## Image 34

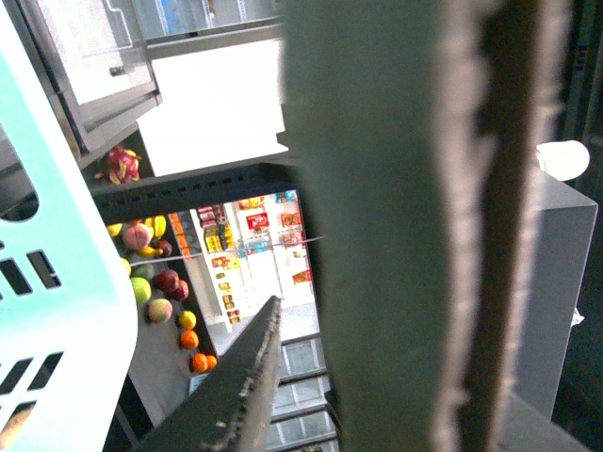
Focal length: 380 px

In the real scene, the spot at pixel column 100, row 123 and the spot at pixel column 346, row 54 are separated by 84 centimeters, point to point.
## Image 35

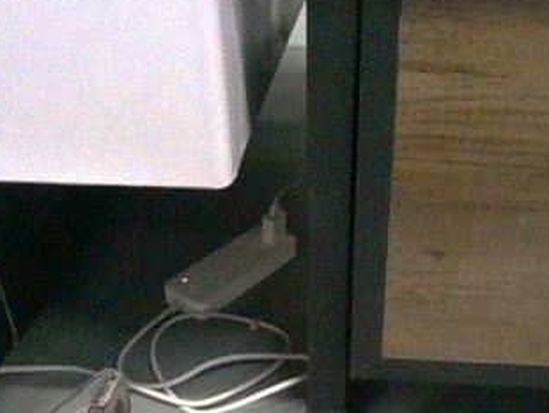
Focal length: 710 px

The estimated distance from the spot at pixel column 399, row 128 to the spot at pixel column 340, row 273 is 15 centimeters.
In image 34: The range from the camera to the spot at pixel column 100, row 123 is 76 centimeters.
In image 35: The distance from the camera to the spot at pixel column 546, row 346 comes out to 65 centimeters.
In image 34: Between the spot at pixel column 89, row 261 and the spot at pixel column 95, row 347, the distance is 5 centimeters.
